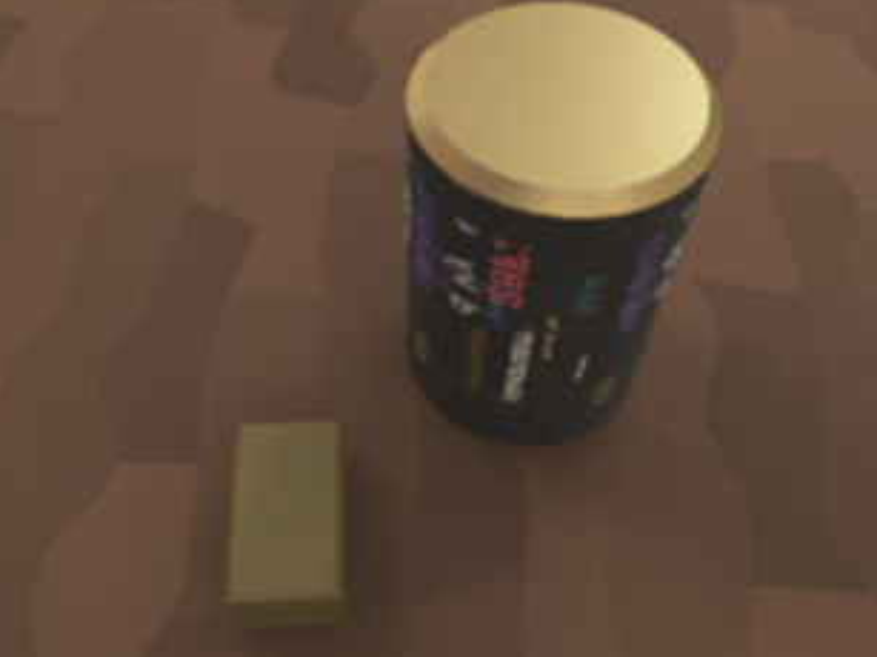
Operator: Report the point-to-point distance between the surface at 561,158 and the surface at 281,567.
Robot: 0.12 metres
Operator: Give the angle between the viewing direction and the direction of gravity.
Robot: 35 degrees
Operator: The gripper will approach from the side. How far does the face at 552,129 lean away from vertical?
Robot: 90 degrees
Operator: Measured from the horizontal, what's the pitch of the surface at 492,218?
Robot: 90 degrees
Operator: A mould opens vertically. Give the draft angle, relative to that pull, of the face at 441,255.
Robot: 0 degrees
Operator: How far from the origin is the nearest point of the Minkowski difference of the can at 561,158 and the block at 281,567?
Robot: 0.03 metres
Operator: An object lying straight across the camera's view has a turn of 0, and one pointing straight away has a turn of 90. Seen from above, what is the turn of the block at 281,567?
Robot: 86 degrees
